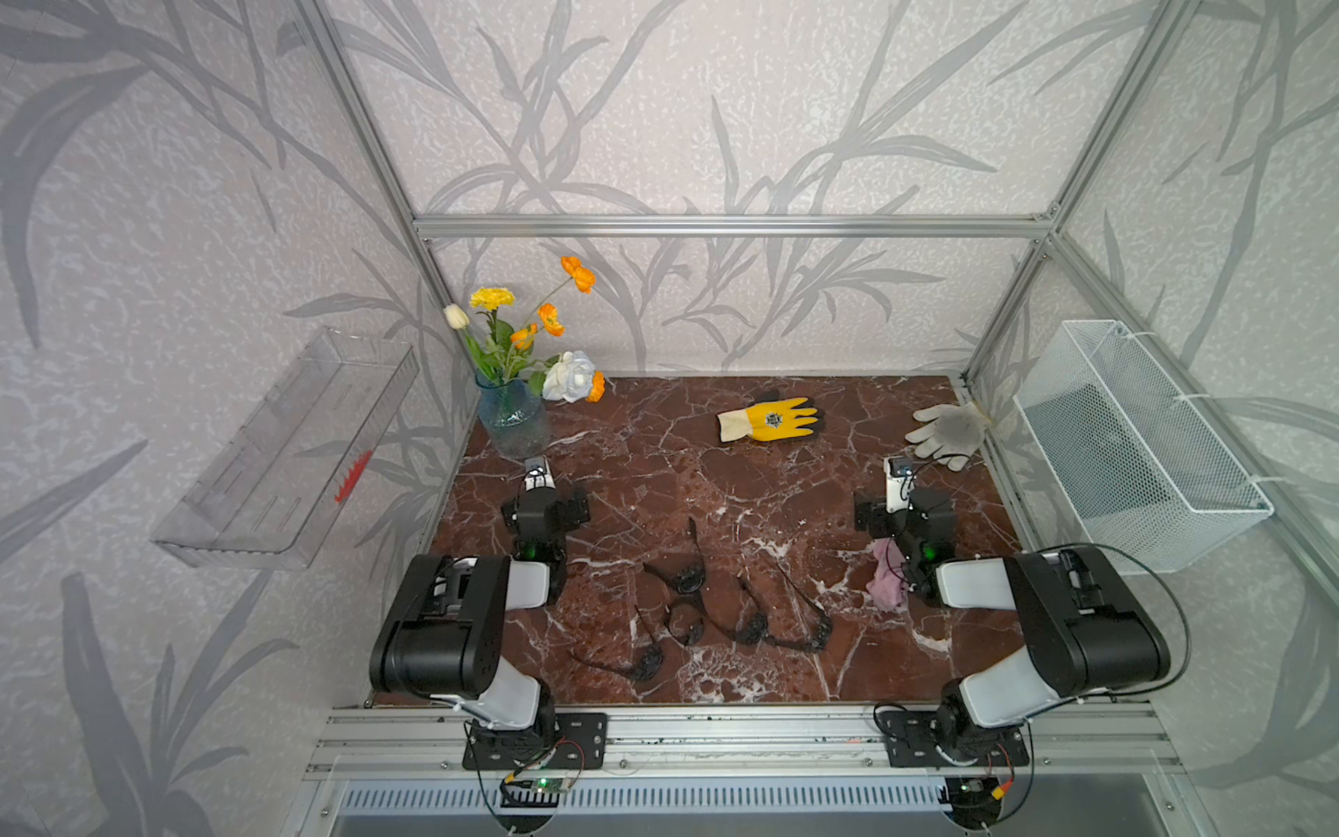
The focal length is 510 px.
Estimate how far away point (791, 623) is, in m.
0.863
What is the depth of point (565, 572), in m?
0.753
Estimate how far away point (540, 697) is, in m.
0.659
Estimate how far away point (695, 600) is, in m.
0.870
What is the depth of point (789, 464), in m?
1.075
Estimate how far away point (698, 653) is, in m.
0.835
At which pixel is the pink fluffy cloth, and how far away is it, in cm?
(888, 586), 84.8 cm
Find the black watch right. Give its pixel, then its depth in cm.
(819, 642), 80.3 cm
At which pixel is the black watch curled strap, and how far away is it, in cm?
(687, 620), 86.8 cm
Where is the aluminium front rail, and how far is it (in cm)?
(832, 742), 76.1 cm
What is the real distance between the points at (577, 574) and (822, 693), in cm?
45.4
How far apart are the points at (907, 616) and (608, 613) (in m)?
0.509
